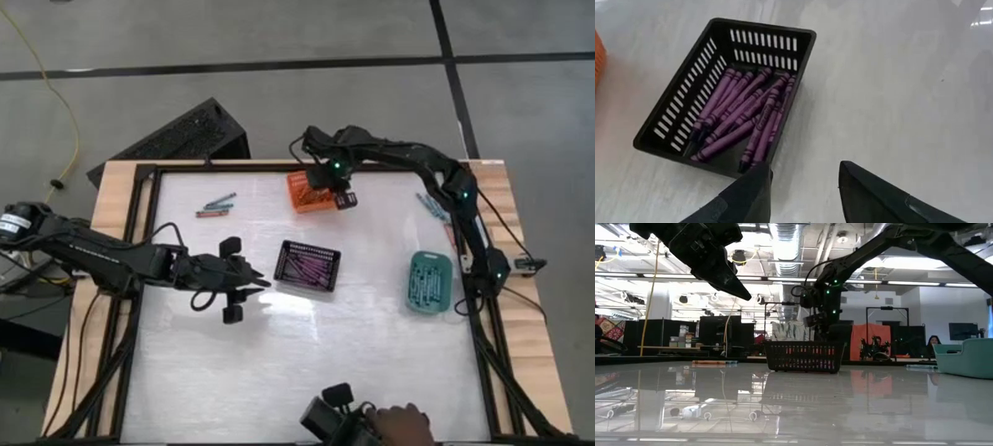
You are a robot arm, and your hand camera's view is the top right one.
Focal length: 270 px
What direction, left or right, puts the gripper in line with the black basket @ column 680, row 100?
left
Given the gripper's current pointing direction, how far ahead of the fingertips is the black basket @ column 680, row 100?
151 millimeters
